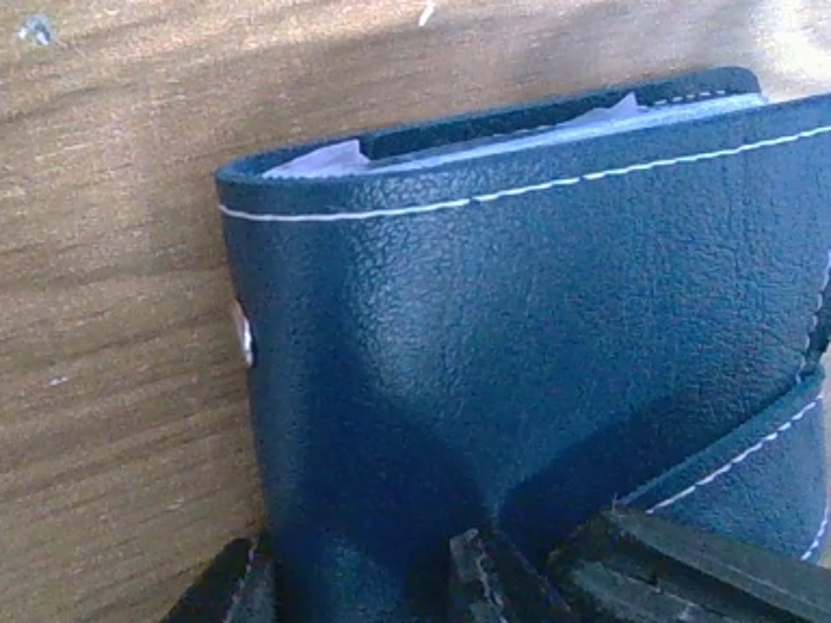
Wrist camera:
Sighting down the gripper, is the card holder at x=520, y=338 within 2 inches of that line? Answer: Yes
